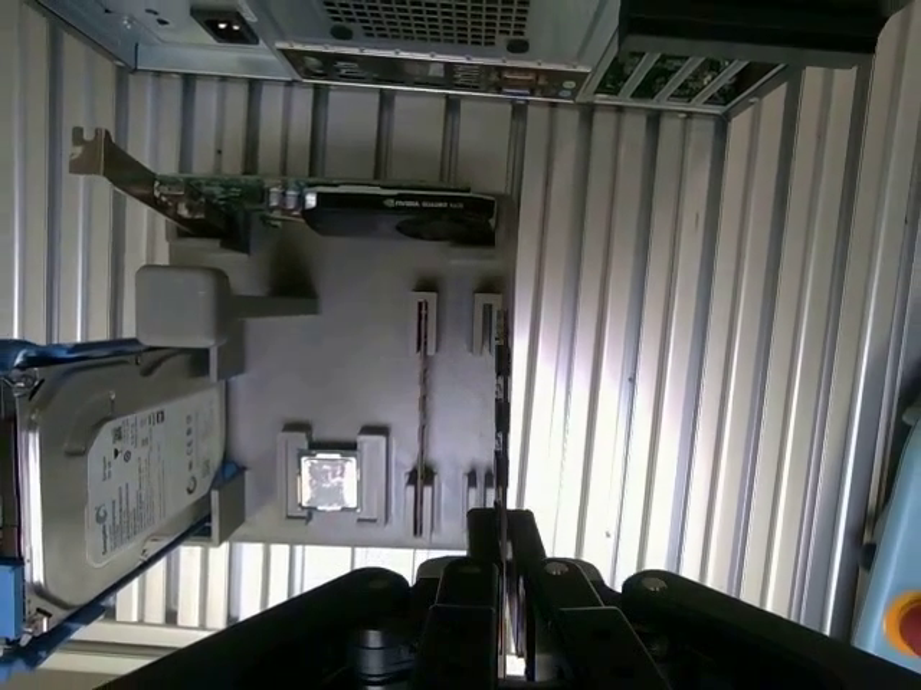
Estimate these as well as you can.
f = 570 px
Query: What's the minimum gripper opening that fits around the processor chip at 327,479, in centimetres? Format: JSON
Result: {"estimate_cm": 3.6}
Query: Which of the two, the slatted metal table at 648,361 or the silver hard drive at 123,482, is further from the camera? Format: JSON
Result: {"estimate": "slatted metal table"}
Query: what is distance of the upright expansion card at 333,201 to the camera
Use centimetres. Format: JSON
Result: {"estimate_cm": 25.7}
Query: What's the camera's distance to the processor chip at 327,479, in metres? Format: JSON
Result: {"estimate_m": 0.332}
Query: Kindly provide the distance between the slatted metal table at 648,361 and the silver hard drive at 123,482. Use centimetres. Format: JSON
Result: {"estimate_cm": 28.2}
